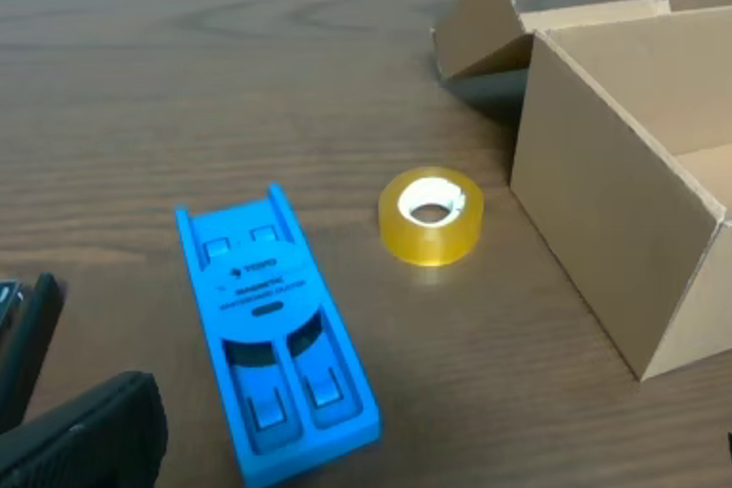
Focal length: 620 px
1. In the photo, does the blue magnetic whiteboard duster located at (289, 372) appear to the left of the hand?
Yes
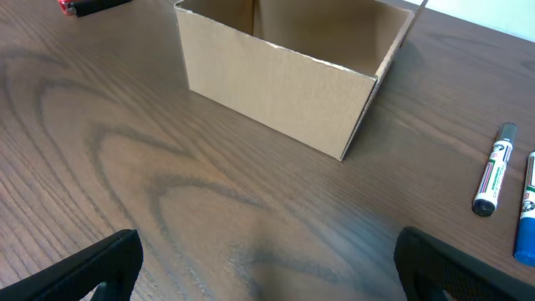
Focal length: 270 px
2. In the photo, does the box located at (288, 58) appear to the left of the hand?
No
